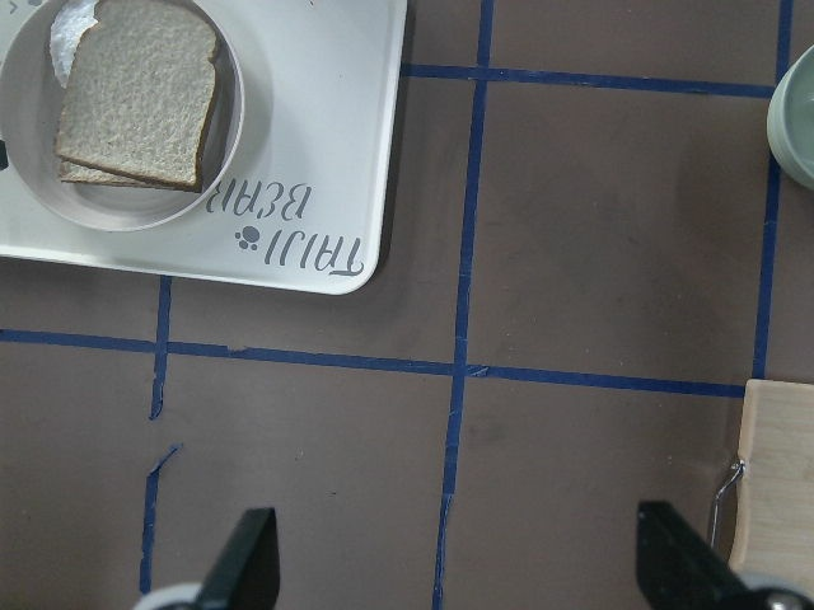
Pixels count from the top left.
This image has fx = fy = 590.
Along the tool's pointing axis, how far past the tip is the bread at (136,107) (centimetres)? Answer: Approx. 30.5 centimetres
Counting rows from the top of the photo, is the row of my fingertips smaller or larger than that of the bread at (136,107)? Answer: Larger
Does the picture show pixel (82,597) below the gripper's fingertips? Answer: Yes
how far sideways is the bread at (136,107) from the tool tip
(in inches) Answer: 8.7 inches to the left
